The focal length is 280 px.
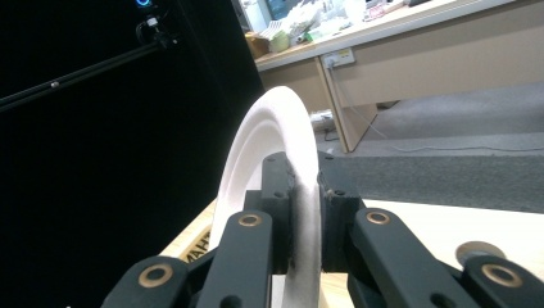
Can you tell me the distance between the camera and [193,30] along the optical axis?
132.3 centimetres

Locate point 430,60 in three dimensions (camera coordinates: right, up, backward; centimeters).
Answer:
(76.9, 45.5, -133.3)

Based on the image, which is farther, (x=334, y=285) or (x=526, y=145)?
(x=526, y=145)

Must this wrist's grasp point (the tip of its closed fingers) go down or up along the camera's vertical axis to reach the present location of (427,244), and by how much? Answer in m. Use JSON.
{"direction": "down", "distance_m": 0.114}

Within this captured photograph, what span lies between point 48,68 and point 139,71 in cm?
33.3

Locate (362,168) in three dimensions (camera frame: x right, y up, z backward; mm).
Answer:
(552, -81, -1677)

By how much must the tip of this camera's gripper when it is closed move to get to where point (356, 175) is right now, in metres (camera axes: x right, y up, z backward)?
(0.494, -0.109, -1.533)

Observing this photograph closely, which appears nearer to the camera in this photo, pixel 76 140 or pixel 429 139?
pixel 76 140

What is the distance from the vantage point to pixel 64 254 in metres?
1.073

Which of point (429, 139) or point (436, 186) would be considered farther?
point (429, 139)

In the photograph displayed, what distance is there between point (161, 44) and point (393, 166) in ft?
4.506

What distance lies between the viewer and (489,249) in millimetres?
341

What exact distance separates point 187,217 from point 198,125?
0.497 m

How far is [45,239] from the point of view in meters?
1.026

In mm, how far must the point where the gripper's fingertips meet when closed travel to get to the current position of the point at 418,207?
403

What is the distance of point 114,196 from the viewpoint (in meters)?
1.200

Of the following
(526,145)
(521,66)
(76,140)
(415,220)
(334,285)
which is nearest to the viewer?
(334,285)

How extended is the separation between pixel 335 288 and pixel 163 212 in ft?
3.876

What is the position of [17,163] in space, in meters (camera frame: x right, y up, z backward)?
(-0.882, -0.029, -0.961)

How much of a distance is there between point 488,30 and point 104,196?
69.58 inches

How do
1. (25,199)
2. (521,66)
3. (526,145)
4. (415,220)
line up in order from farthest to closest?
(526,145), (521,66), (25,199), (415,220)

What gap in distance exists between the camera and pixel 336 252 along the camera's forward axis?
0.081 metres

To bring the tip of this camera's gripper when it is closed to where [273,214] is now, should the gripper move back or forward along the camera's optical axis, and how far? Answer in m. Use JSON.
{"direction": "back", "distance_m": 0.035}

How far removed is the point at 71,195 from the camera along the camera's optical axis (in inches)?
42.61

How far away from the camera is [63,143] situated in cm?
105.9

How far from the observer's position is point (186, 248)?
33.0 centimetres

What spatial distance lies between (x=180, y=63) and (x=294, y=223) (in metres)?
1.473
